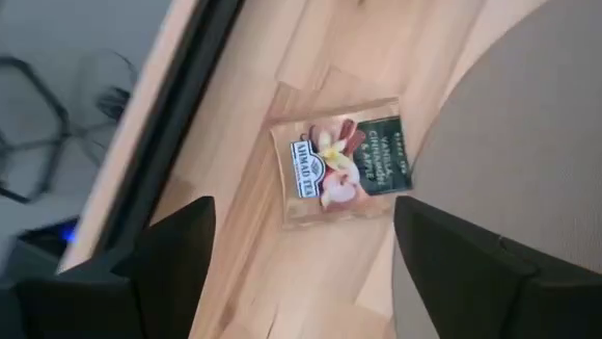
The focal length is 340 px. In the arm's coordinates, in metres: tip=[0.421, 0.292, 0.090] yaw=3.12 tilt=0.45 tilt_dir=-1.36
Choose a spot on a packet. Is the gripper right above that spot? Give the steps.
Packet: pixel (346, 159)
Where the gripper would land: (311, 200)
Offset right in the picture ≈ 0.019 m
Offset up in the picture ≈ 0.023 m
Picture right, in the arm's axes = (cos(yaw), sin(yaw)) = (cos(3.12), sin(3.12)) = (-1.000, 0.022)
Picture up, in the arm's axes = (-sin(yaw), cos(yaw)) = (-0.022, -1.000)
Move = offset right × picture right + offset up × picture up = 0.019 × (-1.000, 0.022) + 0.023 × (-0.022, -1.000) = (-0.020, -0.023) m
Goal = tip + move = (0.421, 0.292) + (-0.020, -0.023) = (0.401, 0.269) m
Length of the move = √((-0.020)² + (-0.023)²) = 0.030 m
Lined up (within 0.02 m)? 0.030 ≥ 0.02, so no
